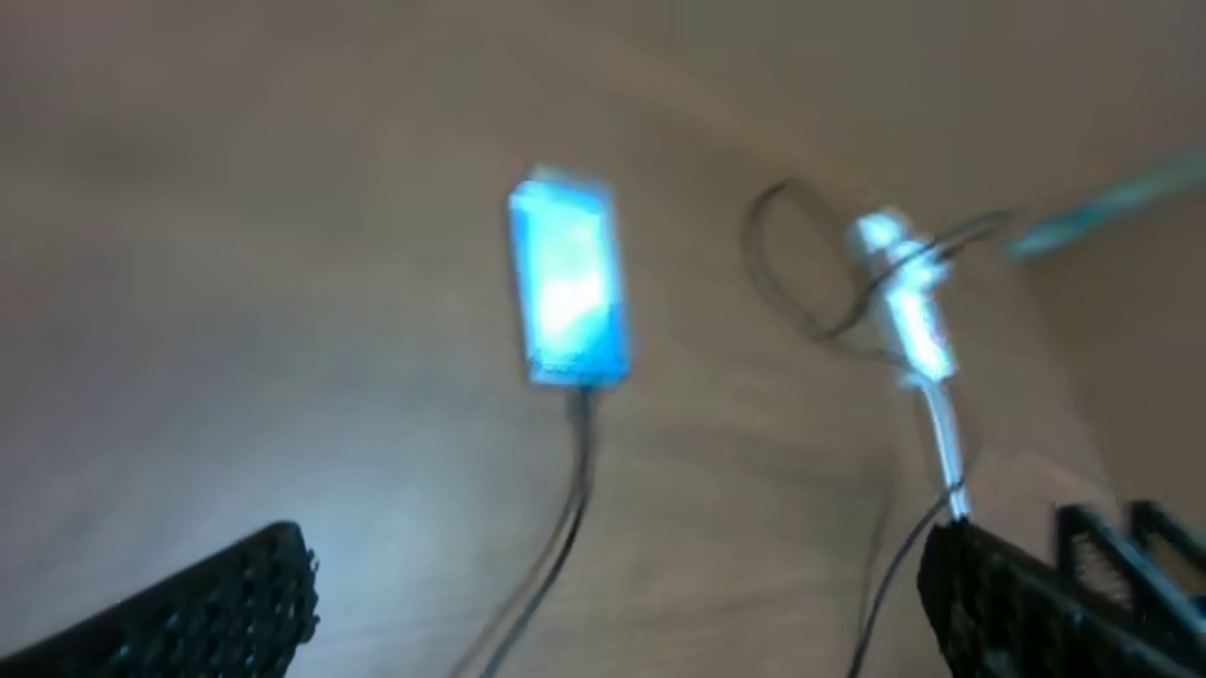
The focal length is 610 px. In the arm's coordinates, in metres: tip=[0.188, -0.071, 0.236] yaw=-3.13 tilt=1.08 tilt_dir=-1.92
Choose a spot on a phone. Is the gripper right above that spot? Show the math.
Phone: at (562, 215)
Where the gripper would land: (300, 638)
Offset right in the image: about 0.116 m
Offset up in the image: about 0.296 m
Image right, in the arm's axes = (cos(yaw), sin(yaw)) = (cos(-3.13), sin(-3.13)) = (-1.000, -0.012)
Image up, in the arm's axes = (-sin(yaw), cos(yaw)) = (0.012, -1.000)
Move = offset right * image right + offset up * image up = 0.116 * (-1.000, -0.012) + 0.296 * (0.012, -1.000) = (-0.112, -0.297) m
New position = tip + move = (0.188, -0.071) + (-0.112, -0.297) = (0.076, -0.368) m
Length of the move = sqrt((-0.112)^2 + (-0.297)^2) = 0.317 m
Lined up (within 0.02 m)? 0.317 >= 0.02, so no
